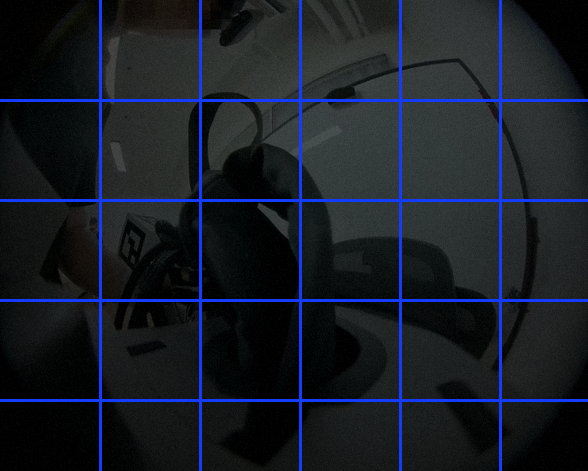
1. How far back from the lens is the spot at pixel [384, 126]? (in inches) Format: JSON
{"value_in": 13.1}
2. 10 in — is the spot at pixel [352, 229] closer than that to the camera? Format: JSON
{"value": false}
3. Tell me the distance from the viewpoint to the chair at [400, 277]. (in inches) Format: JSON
{"value_in": 9.0}
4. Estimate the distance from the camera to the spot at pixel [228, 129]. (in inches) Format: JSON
{"value_in": 65.0}
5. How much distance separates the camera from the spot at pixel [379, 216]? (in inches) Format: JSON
{"value_in": 15.1}
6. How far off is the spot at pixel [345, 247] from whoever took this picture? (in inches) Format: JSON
{"value_in": 13.2}
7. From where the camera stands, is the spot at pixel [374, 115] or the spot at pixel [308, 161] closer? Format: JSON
{"value": "spot at pixel [374, 115]"}
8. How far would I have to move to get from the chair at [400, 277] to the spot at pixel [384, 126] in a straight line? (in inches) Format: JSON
{"value_in": 17.8}
